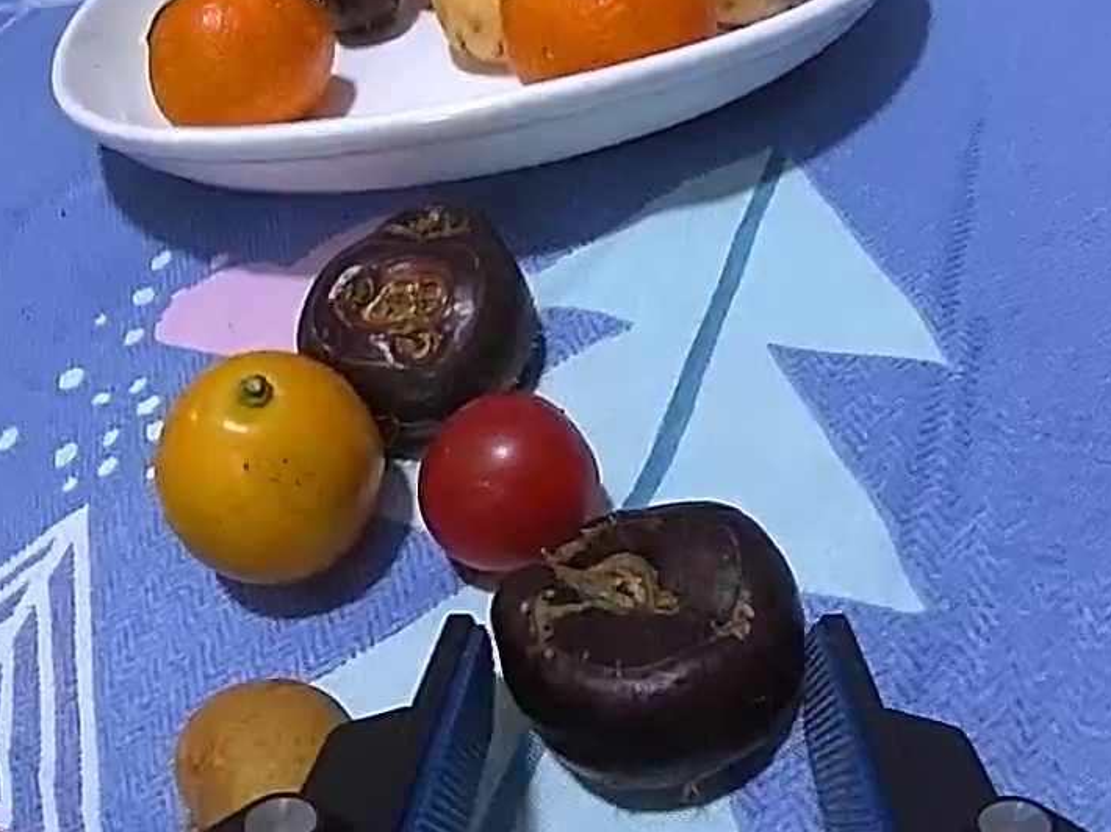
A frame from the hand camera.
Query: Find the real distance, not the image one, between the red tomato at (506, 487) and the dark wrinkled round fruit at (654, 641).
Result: about 3.3 cm
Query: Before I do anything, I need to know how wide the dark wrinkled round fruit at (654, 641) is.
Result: about 3.8 cm
